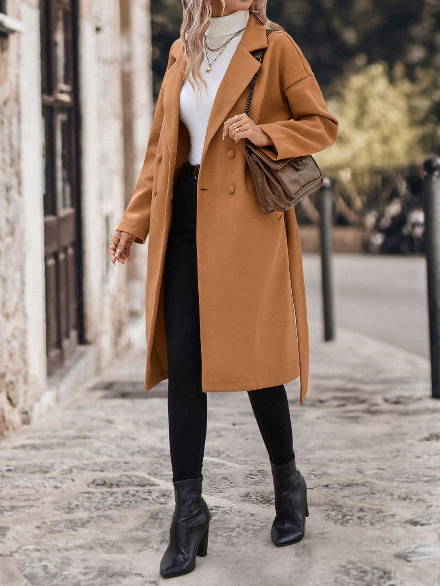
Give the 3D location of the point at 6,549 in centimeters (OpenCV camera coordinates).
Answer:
(-67, 80, 289)

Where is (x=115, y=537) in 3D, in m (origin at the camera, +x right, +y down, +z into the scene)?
(-0.34, 0.79, 2.99)

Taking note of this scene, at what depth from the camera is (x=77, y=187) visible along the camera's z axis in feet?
19.6

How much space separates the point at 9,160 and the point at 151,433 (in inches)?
57.5

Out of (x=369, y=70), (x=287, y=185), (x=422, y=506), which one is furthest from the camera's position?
(x=369, y=70)

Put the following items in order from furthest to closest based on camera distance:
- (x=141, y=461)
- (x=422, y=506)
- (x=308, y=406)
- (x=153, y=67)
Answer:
(x=153, y=67) → (x=308, y=406) → (x=141, y=461) → (x=422, y=506)

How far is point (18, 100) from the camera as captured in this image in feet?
14.7

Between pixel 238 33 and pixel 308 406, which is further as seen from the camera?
pixel 308 406

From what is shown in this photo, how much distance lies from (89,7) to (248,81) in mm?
3657

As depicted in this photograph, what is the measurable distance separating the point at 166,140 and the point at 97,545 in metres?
1.29

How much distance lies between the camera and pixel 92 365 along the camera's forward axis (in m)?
5.99

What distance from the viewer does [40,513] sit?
324cm

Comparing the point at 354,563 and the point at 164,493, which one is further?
the point at 164,493

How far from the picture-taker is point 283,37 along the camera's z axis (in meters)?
2.81

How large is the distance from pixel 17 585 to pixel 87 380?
10.6ft

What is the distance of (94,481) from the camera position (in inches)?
142

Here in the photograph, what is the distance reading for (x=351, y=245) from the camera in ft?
57.5

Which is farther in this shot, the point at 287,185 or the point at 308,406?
the point at 308,406

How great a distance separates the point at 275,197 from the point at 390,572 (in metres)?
1.12

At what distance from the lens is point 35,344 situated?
15.5 feet

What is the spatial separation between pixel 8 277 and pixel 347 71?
25224 mm

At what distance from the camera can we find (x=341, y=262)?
15.4m

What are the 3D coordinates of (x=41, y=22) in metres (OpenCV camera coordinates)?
(-1.02, -1.55, 5.29)
